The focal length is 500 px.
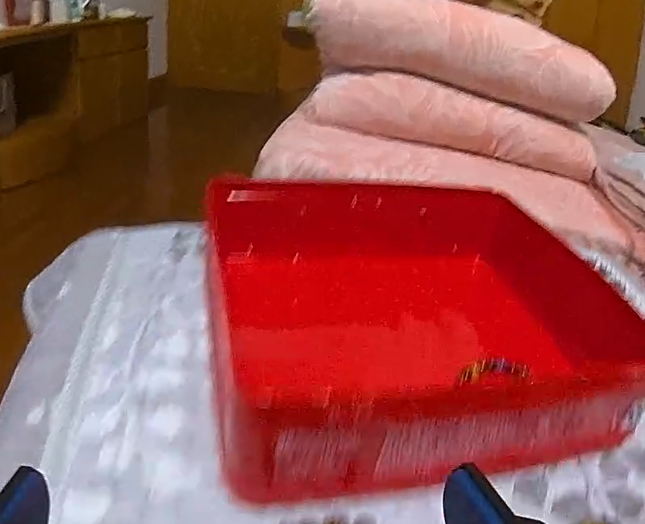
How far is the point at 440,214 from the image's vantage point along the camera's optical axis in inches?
16.02

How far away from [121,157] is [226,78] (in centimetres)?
192.8

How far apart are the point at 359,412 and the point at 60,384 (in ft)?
0.553

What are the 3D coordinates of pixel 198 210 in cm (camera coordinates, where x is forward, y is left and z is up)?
(164.2, 41.4, 17.8)

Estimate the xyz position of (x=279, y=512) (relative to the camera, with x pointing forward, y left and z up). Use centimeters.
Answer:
(19.3, 1.6, -10.7)

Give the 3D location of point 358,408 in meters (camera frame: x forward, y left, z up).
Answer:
(0.172, -0.014, -0.052)

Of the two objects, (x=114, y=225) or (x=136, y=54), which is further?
(x=136, y=54)

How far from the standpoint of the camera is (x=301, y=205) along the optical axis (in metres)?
0.374

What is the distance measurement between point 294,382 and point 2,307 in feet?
3.625

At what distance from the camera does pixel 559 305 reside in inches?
13.31

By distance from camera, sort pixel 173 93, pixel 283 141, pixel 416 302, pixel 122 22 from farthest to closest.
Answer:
1. pixel 173 93
2. pixel 122 22
3. pixel 283 141
4. pixel 416 302

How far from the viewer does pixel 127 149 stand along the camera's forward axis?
219.2cm

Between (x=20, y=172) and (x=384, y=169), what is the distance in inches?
57.85

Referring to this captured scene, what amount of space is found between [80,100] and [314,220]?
2.035 m

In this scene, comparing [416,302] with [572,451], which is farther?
[416,302]

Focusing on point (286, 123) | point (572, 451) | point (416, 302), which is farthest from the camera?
point (286, 123)

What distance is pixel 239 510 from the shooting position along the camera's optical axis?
0.624 feet

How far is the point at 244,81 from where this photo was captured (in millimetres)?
3706

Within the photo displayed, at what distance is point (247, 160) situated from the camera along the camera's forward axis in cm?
217.1

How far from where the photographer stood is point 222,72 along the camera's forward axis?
369.0 centimetres

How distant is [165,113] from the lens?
2.889 meters

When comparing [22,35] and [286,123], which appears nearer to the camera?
[286,123]

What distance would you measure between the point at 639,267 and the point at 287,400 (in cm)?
88.0
